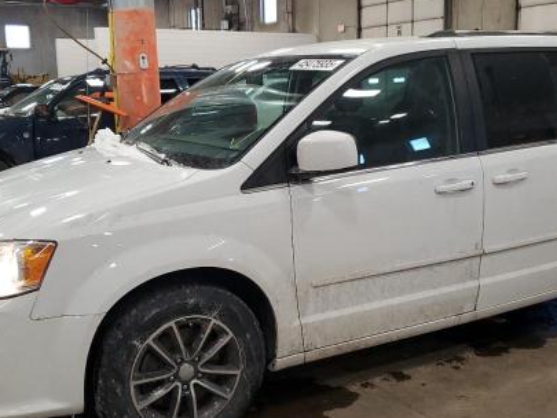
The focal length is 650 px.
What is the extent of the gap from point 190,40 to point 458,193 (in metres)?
15.5

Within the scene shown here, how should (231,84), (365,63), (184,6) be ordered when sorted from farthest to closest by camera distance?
(184,6) > (231,84) > (365,63)

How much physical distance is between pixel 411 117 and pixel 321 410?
1437 millimetres

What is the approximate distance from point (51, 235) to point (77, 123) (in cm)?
615

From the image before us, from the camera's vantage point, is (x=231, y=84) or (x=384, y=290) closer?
(x=384, y=290)

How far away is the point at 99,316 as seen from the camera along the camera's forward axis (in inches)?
95.5

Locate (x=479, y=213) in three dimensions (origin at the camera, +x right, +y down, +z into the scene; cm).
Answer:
(98, 2, 315)

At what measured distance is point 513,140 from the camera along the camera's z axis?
327 centimetres

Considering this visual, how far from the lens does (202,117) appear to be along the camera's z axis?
3.33m

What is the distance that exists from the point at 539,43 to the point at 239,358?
2329mm

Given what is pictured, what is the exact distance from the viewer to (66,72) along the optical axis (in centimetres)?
1696

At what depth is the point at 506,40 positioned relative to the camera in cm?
339

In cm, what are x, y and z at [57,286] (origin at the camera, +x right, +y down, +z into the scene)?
(-79, 28, 238)

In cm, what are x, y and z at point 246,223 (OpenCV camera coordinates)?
(-13, 6, 264)

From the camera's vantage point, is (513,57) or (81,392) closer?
(81,392)

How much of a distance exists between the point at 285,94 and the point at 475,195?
1032 millimetres

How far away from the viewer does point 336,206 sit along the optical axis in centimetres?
280

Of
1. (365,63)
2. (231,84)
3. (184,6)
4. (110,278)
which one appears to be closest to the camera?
(110,278)

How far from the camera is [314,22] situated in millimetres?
19471

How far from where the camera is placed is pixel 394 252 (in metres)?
2.96

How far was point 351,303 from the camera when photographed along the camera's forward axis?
2.92 m

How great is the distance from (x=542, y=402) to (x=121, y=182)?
2170 mm

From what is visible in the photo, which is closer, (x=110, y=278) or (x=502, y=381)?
(x=110, y=278)
